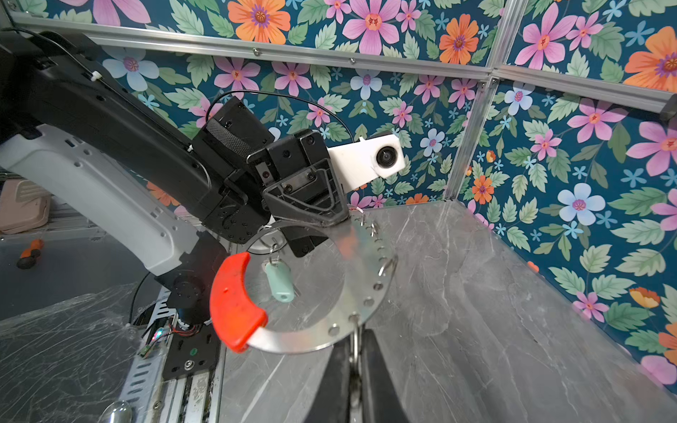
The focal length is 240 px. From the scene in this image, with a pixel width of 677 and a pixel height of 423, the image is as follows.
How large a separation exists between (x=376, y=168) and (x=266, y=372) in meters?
0.35

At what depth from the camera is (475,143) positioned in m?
0.77

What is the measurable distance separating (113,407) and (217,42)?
22.60 inches

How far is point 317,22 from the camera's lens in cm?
53.0

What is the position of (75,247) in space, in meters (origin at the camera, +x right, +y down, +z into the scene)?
(-0.562, 0.072, 0.565)

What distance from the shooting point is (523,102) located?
605mm

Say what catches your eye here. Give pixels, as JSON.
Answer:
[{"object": "small split ring", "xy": [351, 324]}, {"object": "mint-tagged key", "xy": [280, 281]}]

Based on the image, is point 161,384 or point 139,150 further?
point 161,384

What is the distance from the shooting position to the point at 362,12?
537 mm

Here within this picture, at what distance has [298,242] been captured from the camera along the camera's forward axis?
0.749ft

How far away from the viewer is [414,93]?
2.197 feet

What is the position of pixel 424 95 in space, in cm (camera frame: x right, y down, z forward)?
(25.5, -31.9, 67.8)

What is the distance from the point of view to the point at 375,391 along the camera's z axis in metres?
0.06

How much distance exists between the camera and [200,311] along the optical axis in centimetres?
42.2

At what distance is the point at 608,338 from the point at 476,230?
13.24 inches

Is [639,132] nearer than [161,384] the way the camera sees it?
No

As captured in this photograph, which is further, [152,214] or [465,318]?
[465,318]

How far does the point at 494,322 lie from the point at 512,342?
0.04 meters
